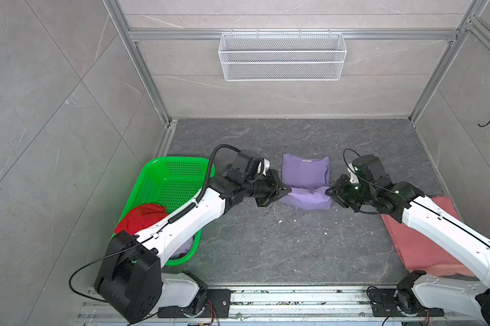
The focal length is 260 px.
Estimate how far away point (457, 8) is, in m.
0.876
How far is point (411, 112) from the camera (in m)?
1.239
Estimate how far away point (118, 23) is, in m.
0.877
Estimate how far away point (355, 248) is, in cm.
85.5
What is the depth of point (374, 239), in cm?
87.1
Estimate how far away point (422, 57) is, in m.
1.021
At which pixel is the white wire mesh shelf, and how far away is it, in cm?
(328, 57), 90.3 cm
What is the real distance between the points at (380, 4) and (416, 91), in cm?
45.2
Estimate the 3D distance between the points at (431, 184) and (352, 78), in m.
0.524
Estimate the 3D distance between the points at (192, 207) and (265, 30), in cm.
68.0
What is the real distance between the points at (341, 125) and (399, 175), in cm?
33.1
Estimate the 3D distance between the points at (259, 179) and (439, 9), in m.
0.831
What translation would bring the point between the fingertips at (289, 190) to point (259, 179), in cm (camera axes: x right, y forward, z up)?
-8.6, -8.7, 4.7
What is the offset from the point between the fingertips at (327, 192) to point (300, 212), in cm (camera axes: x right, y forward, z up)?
-7.4, 12.2, -9.6
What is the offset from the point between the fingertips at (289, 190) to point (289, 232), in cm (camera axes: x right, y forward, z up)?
0.3, 9.5, -16.2
